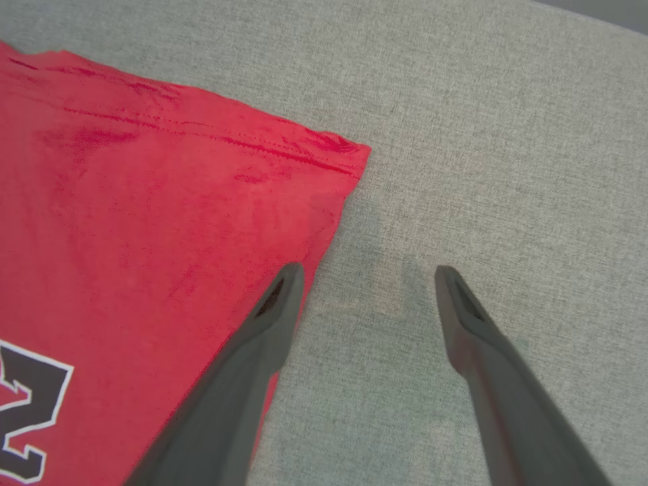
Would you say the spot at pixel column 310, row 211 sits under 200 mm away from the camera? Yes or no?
yes

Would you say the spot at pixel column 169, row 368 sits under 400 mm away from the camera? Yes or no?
yes

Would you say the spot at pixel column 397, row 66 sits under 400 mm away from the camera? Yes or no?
yes

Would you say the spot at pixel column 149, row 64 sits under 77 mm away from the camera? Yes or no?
no

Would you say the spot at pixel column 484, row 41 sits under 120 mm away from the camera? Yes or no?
no

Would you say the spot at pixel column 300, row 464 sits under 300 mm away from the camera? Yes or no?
yes

